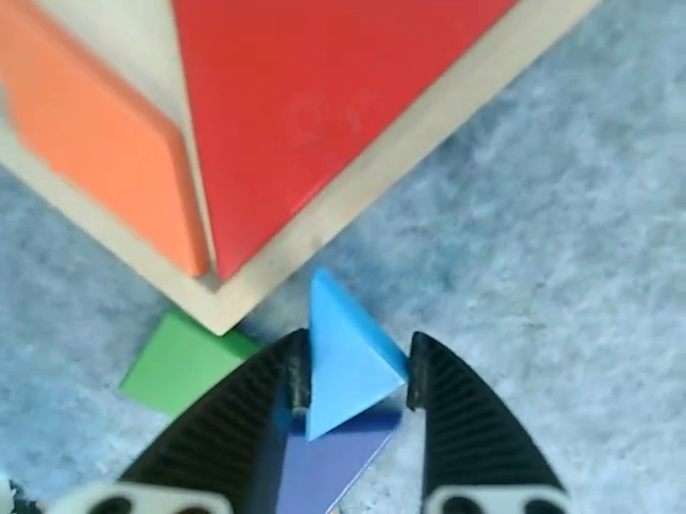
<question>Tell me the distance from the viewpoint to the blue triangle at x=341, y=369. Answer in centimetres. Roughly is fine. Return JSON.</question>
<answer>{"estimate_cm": 12}</answer>
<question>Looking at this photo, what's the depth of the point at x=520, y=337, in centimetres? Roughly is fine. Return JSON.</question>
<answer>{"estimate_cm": 13}</answer>
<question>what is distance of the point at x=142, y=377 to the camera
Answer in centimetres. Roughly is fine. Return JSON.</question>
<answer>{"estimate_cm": 13}</answer>
